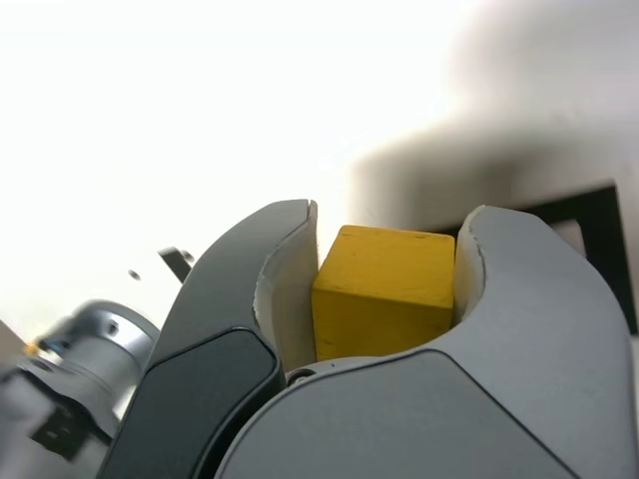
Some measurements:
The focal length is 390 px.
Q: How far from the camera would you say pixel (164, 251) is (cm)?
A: 29.8 cm
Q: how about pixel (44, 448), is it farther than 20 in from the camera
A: no
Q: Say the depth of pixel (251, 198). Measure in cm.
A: 24.9 cm
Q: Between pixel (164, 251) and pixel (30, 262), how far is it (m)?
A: 0.158 m
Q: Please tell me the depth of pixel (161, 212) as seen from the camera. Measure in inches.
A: 10.9 in
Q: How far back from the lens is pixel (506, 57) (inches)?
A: 6.7 in
